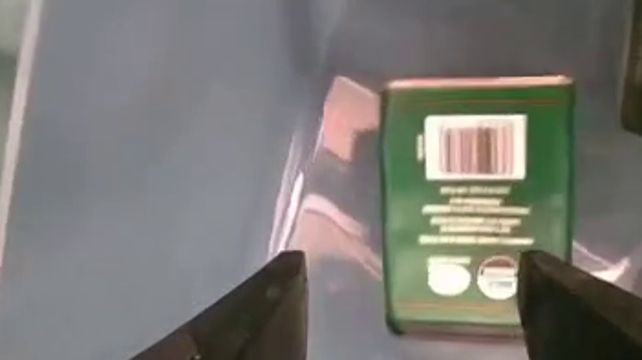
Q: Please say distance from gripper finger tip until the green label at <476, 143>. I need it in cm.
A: about 8.1 centimetres
